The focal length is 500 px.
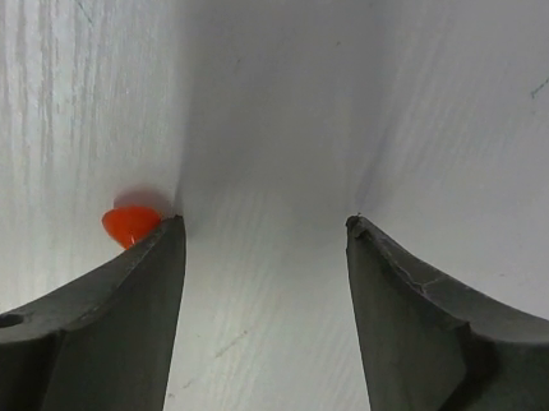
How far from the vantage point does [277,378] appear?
0.192m

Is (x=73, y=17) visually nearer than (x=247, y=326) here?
Yes

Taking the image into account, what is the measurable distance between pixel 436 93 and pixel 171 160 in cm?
7.6

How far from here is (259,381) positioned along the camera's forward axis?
7.57 inches

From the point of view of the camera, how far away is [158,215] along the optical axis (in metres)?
0.149

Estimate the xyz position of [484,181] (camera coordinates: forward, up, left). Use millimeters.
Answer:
(153, 7, -64)

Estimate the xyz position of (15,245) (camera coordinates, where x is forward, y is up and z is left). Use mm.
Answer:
(150, -12, 78)

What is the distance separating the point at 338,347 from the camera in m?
0.186

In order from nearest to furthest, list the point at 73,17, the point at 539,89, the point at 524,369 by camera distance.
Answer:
the point at 524,369
the point at 73,17
the point at 539,89

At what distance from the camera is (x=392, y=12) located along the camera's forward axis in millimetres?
123

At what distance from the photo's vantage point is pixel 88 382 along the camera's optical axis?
0.070 meters

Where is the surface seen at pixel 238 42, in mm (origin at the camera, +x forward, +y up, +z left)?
(123, 41, 9)

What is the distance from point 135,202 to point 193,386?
0.270ft

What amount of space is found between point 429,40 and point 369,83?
0.019 meters

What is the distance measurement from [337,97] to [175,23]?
46 mm

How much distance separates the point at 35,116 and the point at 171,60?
1.56 inches

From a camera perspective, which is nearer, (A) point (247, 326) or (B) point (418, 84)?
(B) point (418, 84)

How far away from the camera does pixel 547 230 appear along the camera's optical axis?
0.542 feet

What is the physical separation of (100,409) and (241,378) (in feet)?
0.398

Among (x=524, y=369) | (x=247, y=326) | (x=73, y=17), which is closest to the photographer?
(x=524, y=369)

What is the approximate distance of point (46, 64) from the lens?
122 millimetres

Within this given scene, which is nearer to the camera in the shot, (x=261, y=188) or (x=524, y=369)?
(x=524, y=369)

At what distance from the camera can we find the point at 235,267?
0.162 meters
